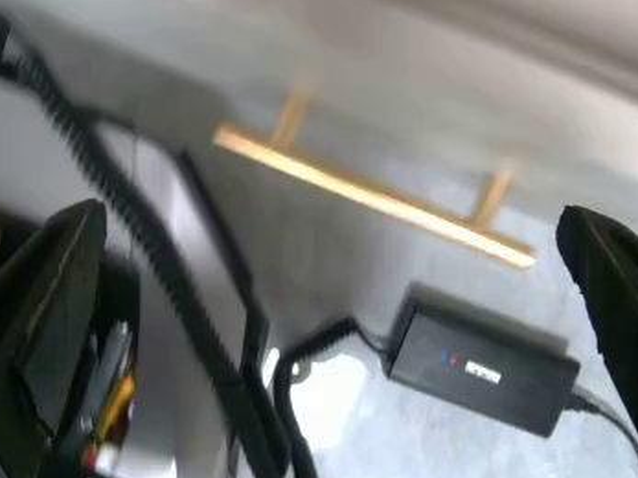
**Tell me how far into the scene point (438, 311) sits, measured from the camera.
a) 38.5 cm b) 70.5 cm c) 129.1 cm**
b)

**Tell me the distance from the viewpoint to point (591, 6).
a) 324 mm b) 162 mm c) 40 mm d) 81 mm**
a)

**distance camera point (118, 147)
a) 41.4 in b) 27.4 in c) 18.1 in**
c)

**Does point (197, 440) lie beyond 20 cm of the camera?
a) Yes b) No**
a)

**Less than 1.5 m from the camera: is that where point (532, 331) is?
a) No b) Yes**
b)

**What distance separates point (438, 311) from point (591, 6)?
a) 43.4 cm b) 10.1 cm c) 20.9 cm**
a)

